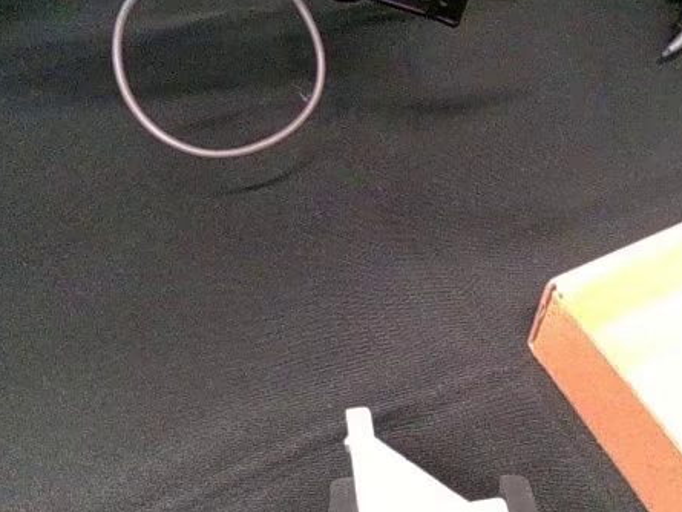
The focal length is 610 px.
Point <667, 158> appears at a camera distance of 0.293 metres.
A straight line from point <667, 158> to point <514, 16> would be 0.141 metres long.
The z-distance from the camera to the box wall near <632, 431> is 0.179 metres.
The distance from the camera to point <514, 16> is 0.376 metres.
